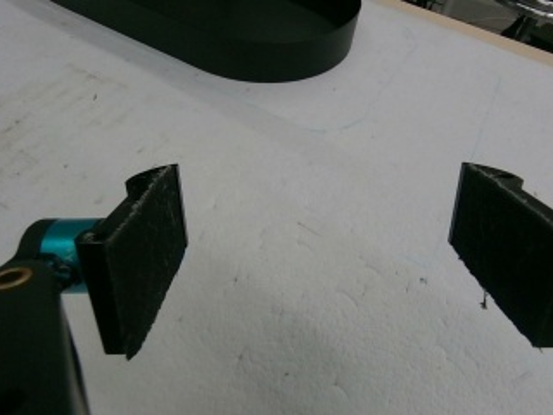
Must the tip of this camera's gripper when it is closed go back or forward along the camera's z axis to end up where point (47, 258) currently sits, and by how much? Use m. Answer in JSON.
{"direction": "back", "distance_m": 0.033}

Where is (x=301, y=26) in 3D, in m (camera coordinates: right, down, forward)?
(0.021, -0.151, 0.312)

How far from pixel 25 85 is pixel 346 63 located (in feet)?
0.710

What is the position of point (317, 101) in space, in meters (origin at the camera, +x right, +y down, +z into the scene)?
(0.027, -0.071, 0.249)

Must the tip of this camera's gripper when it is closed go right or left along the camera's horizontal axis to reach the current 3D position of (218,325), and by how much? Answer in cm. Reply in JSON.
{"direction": "left", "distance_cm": 3.5}

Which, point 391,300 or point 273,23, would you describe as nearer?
point 391,300

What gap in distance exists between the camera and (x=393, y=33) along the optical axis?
0.317 metres

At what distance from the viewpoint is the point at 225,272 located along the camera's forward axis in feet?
0.547

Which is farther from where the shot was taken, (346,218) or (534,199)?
(346,218)

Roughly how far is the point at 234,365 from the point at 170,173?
8.1 centimetres

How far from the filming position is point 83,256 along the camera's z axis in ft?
0.234

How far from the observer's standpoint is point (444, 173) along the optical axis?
215 mm

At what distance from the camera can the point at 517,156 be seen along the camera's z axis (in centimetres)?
23.0

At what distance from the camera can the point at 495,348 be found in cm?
15.3

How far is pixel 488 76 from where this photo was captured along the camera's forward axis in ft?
0.939

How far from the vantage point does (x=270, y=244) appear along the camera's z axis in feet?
0.581

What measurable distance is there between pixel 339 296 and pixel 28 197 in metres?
0.155

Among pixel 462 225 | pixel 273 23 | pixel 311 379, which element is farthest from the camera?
pixel 273 23

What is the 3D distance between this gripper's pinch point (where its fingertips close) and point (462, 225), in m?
0.041

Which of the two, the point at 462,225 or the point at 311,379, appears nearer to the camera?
the point at 462,225

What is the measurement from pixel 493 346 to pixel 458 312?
0.018 metres

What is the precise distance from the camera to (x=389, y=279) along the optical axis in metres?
0.170

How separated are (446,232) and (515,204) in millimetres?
112

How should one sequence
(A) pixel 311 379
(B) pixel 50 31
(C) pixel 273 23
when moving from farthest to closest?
(C) pixel 273 23 → (B) pixel 50 31 → (A) pixel 311 379

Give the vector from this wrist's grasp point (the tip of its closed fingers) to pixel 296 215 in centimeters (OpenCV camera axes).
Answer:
(-0.2, -0.3, 7.7)

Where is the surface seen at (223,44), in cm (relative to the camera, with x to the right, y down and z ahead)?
(-3.3, -10.4, 24.0)

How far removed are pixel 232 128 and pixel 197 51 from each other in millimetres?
68
